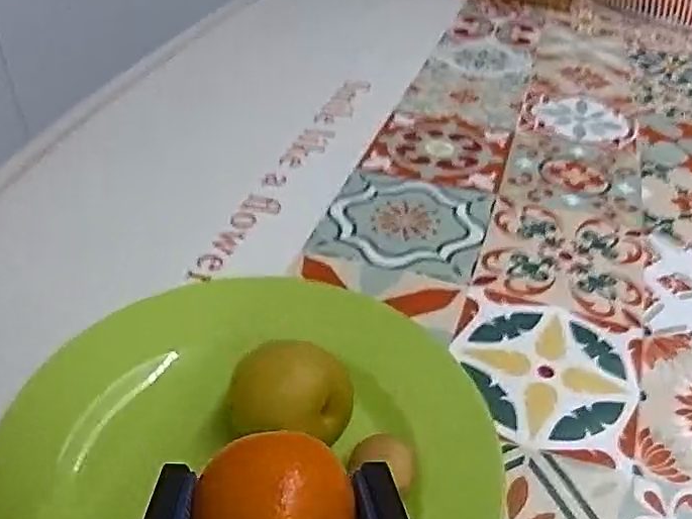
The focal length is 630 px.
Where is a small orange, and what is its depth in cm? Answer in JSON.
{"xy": [273, 504], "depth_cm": 9.9}
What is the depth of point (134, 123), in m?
0.51
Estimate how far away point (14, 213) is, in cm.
43.6
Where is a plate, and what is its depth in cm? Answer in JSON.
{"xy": [126, 400], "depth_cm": 28.9}
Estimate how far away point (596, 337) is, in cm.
29.1
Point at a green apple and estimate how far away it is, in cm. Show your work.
Pixel: (284, 386)
Opposite edges: (230, 384), (353, 395)
Size in the image = √((353 − 230)² + (395 − 384)²) = 123 px
True size ≈ 4.8 cm
Distance from the camera = focal length × true size / size in the image = 630 × 4.8 / 123 = 24.6 cm
